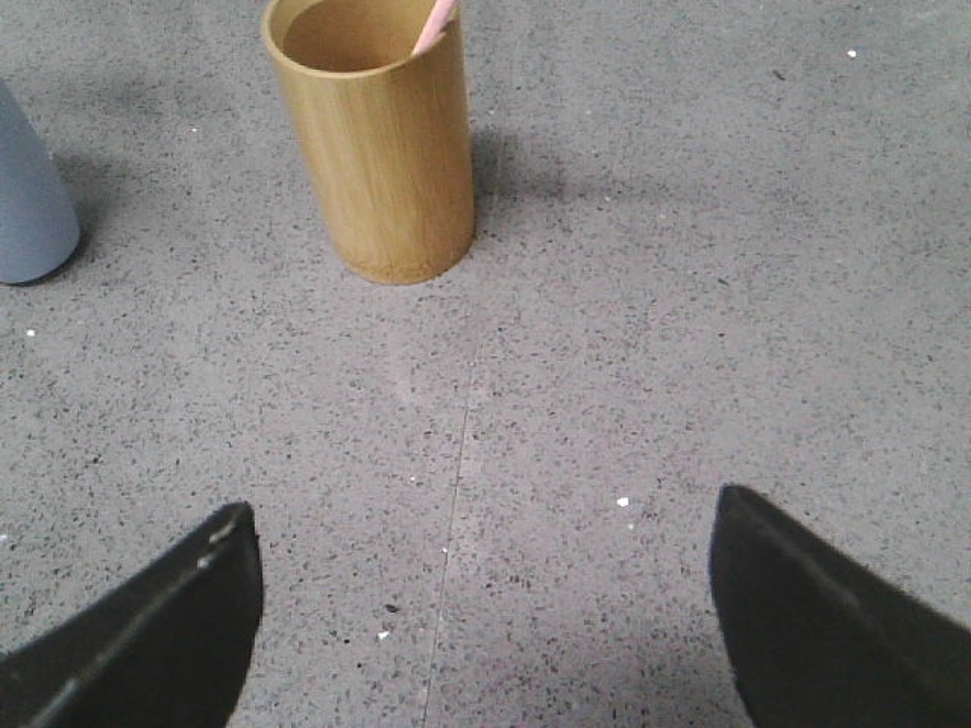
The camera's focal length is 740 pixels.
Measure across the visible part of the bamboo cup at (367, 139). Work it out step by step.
Physical size ≈ 7.3 cm
Edge pixels: (301, 145), (467, 131)
Apparent size = √((467 − 301)² + (145 − 131)²) = 167 px
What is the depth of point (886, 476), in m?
0.32
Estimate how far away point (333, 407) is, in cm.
35.1
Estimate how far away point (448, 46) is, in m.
0.29
